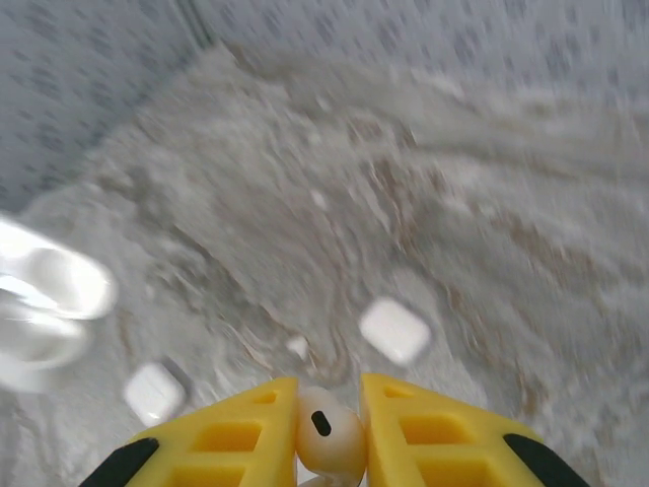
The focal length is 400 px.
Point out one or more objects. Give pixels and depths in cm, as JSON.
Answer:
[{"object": "white earbud", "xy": [330, 446], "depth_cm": 7.8}]

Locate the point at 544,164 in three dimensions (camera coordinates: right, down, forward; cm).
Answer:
(23.4, -8.5, 42.1)

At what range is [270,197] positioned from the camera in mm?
496

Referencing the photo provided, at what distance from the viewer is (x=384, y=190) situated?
45.6 cm

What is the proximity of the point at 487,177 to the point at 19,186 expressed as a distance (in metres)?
0.72

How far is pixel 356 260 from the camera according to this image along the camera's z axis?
0.41 metres

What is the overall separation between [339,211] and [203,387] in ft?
0.76

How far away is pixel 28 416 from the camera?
0.41 m

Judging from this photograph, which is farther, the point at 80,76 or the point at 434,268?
the point at 80,76

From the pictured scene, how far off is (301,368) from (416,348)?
10.7 cm

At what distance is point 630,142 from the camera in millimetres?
411

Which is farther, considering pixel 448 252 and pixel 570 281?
pixel 448 252

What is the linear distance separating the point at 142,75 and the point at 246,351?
2.061ft

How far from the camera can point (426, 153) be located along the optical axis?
0.47 m

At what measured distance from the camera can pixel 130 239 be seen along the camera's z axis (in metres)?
0.52

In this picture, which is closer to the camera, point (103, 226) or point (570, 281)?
point (570, 281)

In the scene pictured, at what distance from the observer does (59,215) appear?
58.7 cm

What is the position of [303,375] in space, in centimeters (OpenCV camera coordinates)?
(-2.0, 12.0, 35.9)
